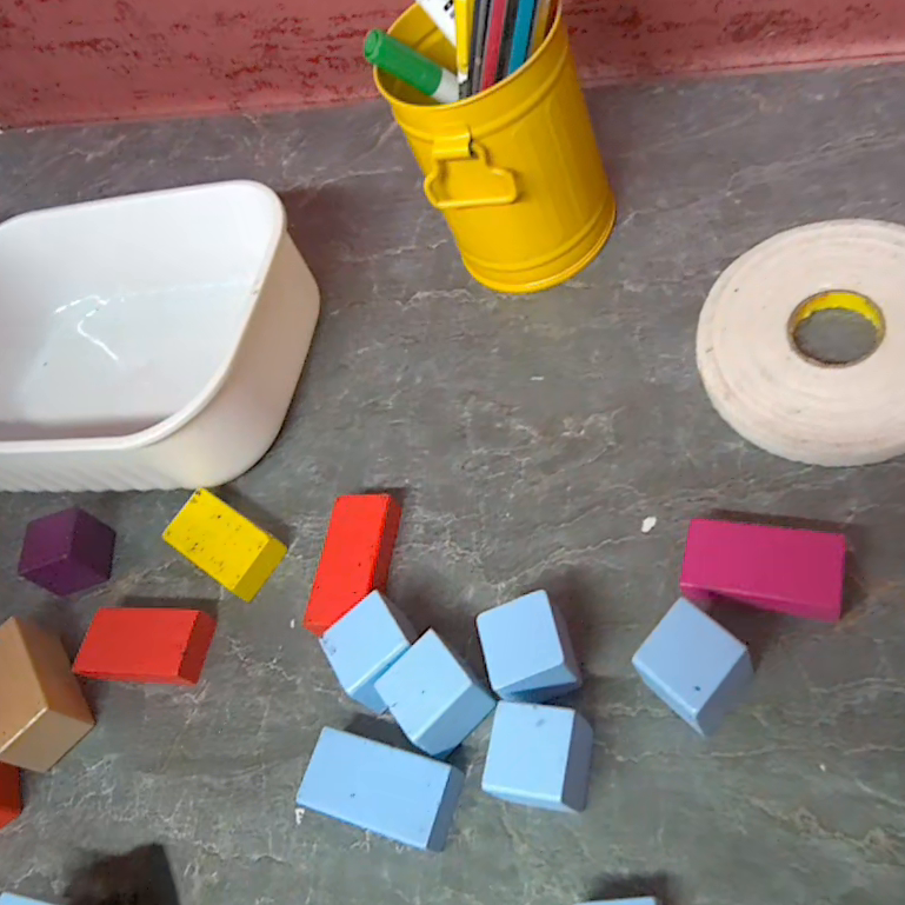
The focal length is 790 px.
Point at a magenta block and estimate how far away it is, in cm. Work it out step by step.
Position in the image: (759, 565)
Endpoints: (684, 558), (844, 578)
Apparent size = sqrt((844 - 684)**2 + (578 - 558)**2) = 161 px
Physical size ~ 6.0 cm
Distance = focal length * physical size / apparent size = 790 * 6.0 / 161 = 29.4 cm
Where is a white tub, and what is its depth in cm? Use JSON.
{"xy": [100, 354], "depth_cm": 50.6}
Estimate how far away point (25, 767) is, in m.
0.353
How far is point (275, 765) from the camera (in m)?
0.334
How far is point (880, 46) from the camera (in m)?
0.461
